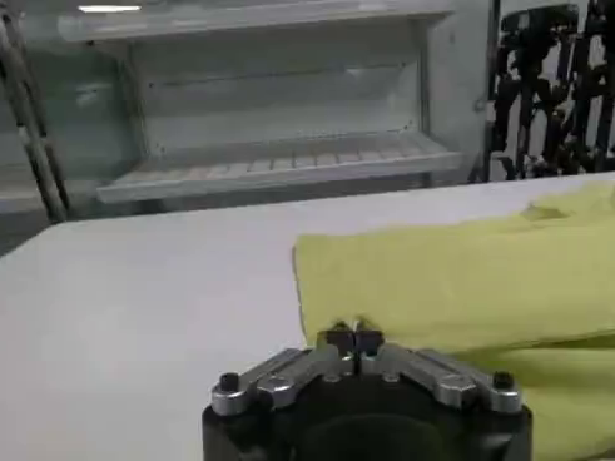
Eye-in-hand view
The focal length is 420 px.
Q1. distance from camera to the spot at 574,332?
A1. The spot at 574,332 is at a depth of 0.253 meters.

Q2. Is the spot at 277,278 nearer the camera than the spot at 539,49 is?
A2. Yes.

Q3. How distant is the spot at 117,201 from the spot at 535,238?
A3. The distance from the spot at 535,238 to the spot at 117,201 is 0.944 meters.

